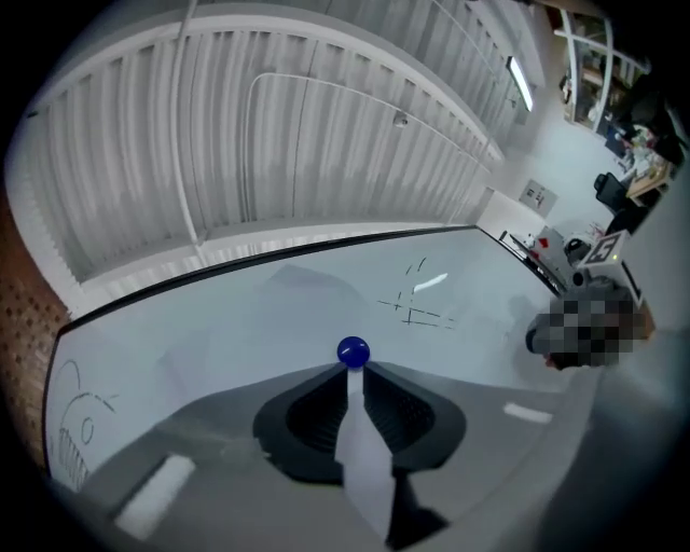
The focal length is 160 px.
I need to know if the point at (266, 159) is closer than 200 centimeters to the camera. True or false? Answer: true
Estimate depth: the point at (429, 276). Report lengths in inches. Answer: 8.9 inches
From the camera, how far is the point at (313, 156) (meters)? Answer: 1.016 meters
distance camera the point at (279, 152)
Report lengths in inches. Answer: 35.2 inches
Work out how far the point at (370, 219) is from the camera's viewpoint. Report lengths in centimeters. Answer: 159.4 centimeters
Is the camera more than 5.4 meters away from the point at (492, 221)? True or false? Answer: false
